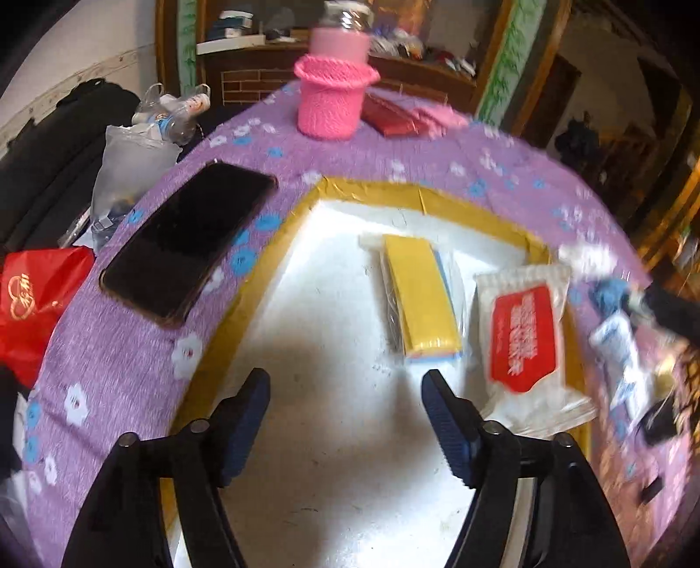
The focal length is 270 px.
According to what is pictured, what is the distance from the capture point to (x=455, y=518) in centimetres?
9.9

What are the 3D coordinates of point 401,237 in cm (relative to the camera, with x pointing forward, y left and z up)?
(16.5, -3.5, 4.1)

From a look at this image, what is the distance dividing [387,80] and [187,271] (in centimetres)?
108.3

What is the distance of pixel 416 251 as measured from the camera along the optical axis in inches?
6.29

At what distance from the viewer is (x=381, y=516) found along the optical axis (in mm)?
99

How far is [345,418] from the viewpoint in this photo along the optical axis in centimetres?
12.6

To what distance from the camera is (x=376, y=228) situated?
19.3cm

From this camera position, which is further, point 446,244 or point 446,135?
point 446,135

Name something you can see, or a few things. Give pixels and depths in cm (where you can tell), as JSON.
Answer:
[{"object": "yellow-taped box", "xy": [368, 190], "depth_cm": 18.4}, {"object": "red label", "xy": [525, 337]}, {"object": "yellow wrapped pack", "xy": [420, 297], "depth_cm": 14.2}, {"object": "black phone", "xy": [188, 240], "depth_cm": 16.0}]

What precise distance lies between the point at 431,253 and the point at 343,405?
0.342 ft

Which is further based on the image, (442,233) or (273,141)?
(273,141)

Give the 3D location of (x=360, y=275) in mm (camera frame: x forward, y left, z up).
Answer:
(170, -9, 17)

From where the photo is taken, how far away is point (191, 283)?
0.481 ft

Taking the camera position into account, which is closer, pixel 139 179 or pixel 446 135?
pixel 446 135

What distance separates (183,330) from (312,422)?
9.1 centimetres

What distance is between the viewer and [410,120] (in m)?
0.322

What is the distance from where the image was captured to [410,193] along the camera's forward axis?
17.9 cm

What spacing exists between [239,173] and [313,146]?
0.353 feet
